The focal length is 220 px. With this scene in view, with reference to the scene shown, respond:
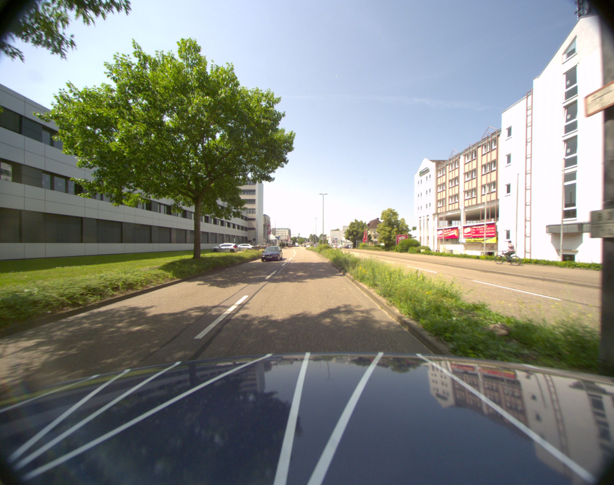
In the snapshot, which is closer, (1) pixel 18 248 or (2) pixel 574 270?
(2) pixel 574 270

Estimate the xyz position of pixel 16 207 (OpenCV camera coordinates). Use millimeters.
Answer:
(-19194, -2450, 14202)

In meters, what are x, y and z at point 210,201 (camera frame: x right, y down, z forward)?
(-6.55, -2.94, 14.50)

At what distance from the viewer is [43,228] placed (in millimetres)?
15774

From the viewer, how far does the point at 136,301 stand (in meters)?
6.63

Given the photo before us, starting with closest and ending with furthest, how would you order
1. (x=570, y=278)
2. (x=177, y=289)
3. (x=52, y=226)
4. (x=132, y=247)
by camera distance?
1. (x=177, y=289)
2. (x=570, y=278)
3. (x=52, y=226)
4. (x=132, y=247)

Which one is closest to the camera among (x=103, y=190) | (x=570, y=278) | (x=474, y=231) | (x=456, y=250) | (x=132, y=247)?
(x=570, y=278)

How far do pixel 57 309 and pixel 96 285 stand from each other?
1504mm

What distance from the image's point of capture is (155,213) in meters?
27.1

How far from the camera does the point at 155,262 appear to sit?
16.4 metres

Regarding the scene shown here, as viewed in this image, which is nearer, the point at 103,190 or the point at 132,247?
the point at 103,190

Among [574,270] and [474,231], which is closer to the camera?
[574,270]

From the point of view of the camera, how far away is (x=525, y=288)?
8.59 metres

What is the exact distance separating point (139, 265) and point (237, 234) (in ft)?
149

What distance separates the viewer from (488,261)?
18678 millimetres

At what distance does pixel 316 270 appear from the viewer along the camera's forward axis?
12919 mm

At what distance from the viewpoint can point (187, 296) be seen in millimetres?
7072

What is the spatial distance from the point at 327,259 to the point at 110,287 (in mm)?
15402

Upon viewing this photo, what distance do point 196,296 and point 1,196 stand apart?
17401mm

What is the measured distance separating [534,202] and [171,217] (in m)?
42.2

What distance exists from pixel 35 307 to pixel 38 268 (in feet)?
35.9

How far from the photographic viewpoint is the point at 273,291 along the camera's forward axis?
7745mm

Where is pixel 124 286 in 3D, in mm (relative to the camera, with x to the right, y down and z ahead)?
(-5772, 1304, 6765)
